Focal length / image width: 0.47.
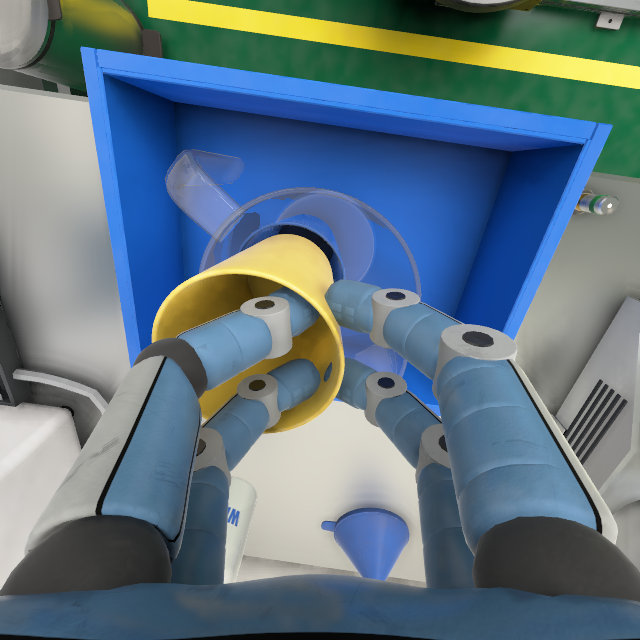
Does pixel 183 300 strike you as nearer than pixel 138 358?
No

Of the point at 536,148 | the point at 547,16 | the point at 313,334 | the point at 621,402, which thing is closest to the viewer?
the point at 313,334

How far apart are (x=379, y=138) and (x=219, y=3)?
3.152 feet

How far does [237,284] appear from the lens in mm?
192

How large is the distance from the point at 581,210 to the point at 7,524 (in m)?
0.632

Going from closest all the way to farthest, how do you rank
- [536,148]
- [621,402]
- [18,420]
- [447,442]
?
[447,442], [536,148], [621,402], [18,420]

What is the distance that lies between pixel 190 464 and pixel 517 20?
1.229 meters

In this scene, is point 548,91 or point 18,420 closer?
point 18,420

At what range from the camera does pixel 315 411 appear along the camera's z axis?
0.130 meters

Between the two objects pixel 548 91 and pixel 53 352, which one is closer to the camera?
pixel 53 352

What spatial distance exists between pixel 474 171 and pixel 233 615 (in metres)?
0.313

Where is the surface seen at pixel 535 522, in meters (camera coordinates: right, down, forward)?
(0.027, 0.026, 0.040)

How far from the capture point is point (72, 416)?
16.50 inches

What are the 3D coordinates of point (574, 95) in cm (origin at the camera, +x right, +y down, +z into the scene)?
(70.7, -62.4, 87.8)

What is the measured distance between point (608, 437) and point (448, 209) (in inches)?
10.35

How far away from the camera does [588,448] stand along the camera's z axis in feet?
1.042

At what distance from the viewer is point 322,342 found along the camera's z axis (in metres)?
0.168

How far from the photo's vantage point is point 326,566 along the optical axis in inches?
21.22

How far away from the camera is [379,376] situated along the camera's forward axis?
128 millimetres

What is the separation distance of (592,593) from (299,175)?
0.291 meters

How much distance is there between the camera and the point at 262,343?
0.096m

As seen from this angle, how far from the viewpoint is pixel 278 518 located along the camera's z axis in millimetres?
491

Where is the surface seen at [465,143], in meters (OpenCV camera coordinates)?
(0.115, -0.140, 0.250)
